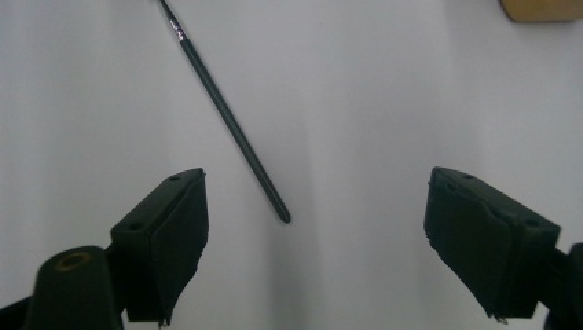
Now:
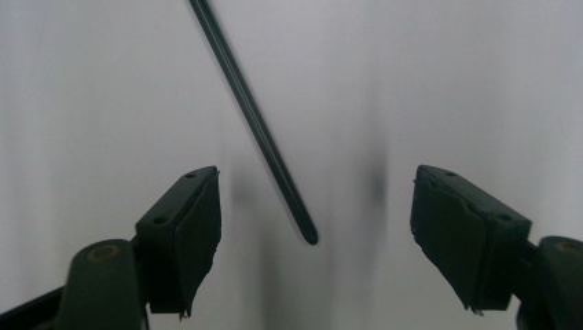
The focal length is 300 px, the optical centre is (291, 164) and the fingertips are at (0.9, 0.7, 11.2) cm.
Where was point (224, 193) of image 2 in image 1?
[211, 196]
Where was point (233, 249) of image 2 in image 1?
[221, 251]
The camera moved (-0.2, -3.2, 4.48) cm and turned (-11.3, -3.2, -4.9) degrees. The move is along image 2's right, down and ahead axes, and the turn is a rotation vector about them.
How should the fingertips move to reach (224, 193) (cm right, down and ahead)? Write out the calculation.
Same point in image 1: (211, 196)
Lens distortion: small
Without the rotation = (211, 196) rotated by (11.3, 3.2, 4.9) degrees = (229, 130)
Parallax in y = 130 - 193 = -63 px
Pixels from centre = 130 - 164 = -34 px
Depth = (focal length * move down - pixels from centre * move ahead) / parallax = (300 * (-3.2) - (-34) * 4.48) / (-63) = (-960 - (-152.32)) / (-63) = -807.68 / (-63) = 12.8 cm
Right of the camera = (x - centre x) * depth / focal length = (224 - 291) * 12.8 / 300 = -2.9 cm
Down from the camera = (y - centre y) * depth / focal length = (193 - 164) * 12.8 / 300 = 1.2 cm
From the fingertips = (right, down, depth) - fingertips = (-2.9, 1.2, 12.8) - (0.9, 0.7, 11.2) = (-3.8, 0.5, 1.6) cm
Is that point where the fingertips would close? maybe
